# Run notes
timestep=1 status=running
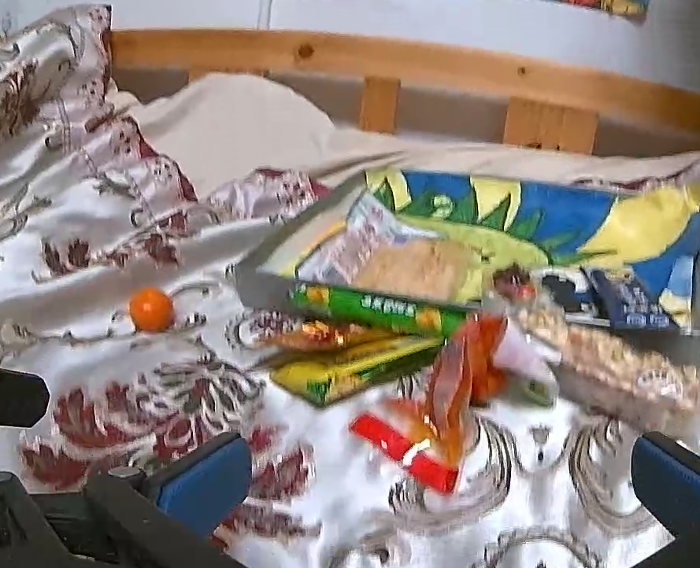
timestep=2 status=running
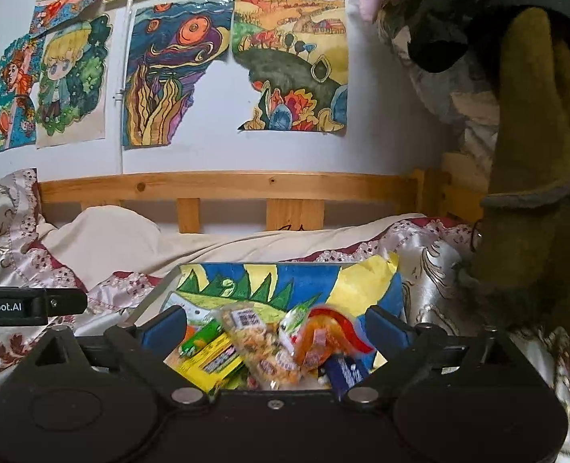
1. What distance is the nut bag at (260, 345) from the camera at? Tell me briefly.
26.5 cm or so.
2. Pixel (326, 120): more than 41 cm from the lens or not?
Yes.
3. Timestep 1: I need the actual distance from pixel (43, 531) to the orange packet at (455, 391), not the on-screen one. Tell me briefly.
approx 24.8 cm
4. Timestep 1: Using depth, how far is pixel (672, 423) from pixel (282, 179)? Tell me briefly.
It comes to 46.3 cm.
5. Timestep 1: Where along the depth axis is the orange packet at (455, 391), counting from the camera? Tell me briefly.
It's roughly 29.5 cm from the lens.
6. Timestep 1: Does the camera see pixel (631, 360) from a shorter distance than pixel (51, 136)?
Yes.
